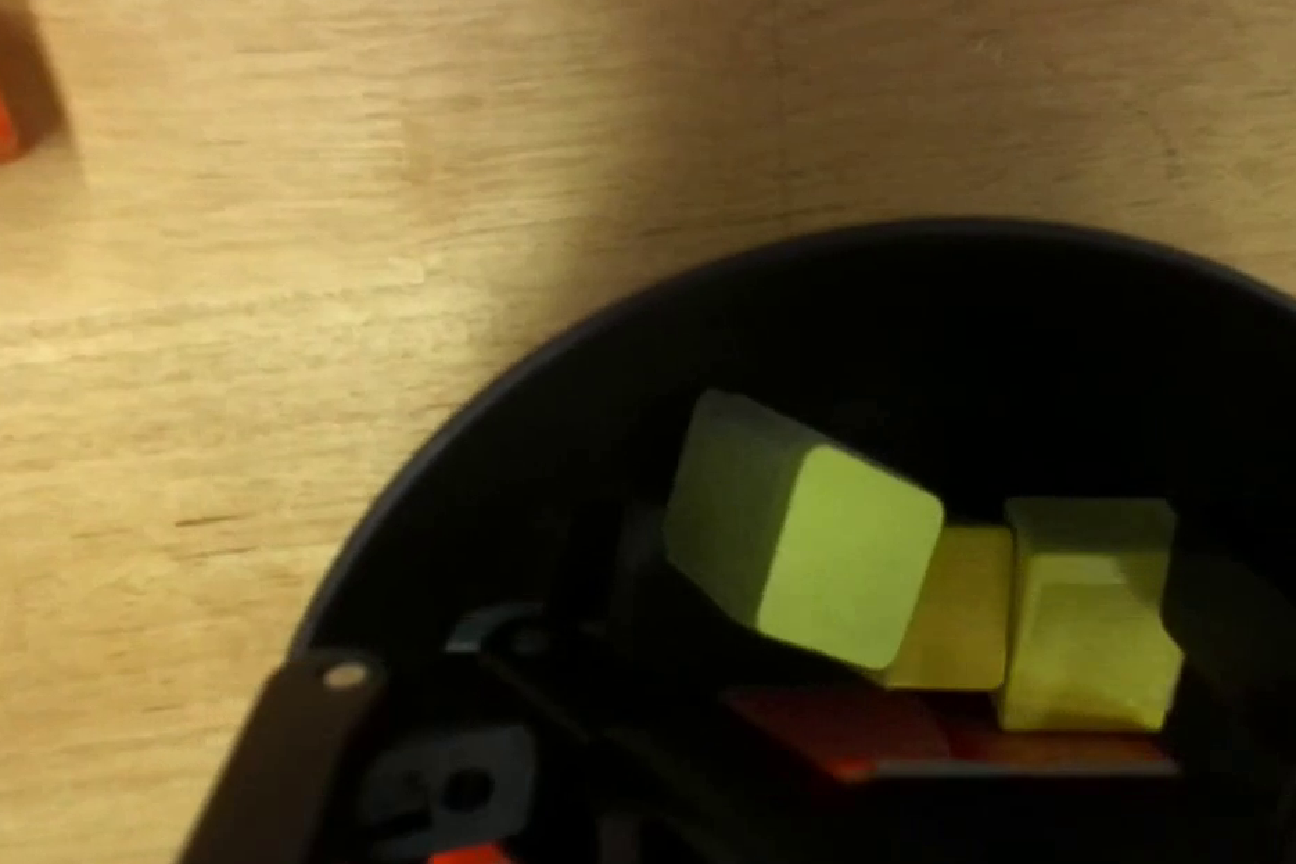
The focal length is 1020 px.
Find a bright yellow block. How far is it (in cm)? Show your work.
Position in the image: (1094, 653)
Endpoints: (1088, 499), (1088, 730)
Apparent size = 730 - 499 = 231 px
Physical size ≈ 3.8 cm
Distance from the camera = focal length × physical size / apparent size = 1020 × 3.8 / 231 = 16.8 cm
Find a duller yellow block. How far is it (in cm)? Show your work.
Position in the image: (799, 531)
Endpoints: (752, 626), (835, 444)
Apparent size = √((835 - 752)² + (626 - 444)²) = 200 px
Physical size ≈ 2.7 cm
Distance from the camera = focal length × physical size / apparent size = 1020 × 2.7 / 200 = 13.8 cm
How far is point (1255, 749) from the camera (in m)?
0.179
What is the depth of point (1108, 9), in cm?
17.1
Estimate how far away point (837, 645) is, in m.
0.143
